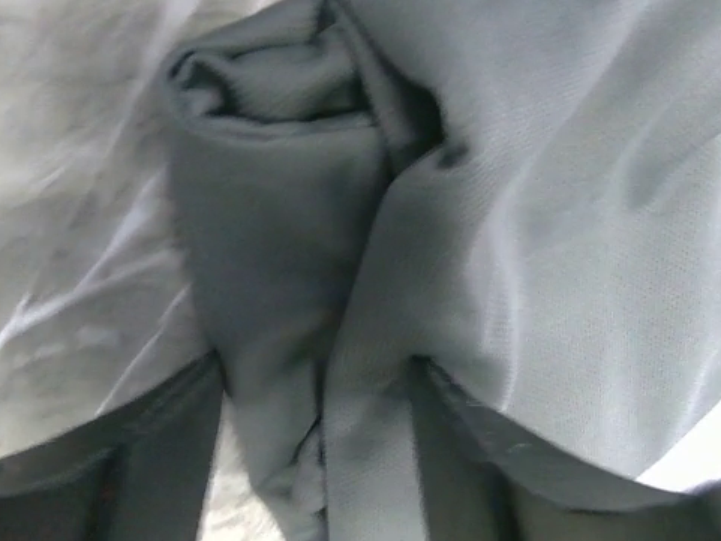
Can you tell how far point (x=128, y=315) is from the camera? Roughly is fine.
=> 13 cm
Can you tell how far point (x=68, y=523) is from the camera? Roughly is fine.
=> 6 cm
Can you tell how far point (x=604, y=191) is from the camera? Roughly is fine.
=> 16 cm
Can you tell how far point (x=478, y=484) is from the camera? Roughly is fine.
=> 8 cm
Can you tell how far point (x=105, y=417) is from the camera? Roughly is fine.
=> 10 cm
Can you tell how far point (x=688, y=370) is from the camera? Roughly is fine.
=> 20 cm
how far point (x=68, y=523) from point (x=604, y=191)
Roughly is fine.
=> 15 cm
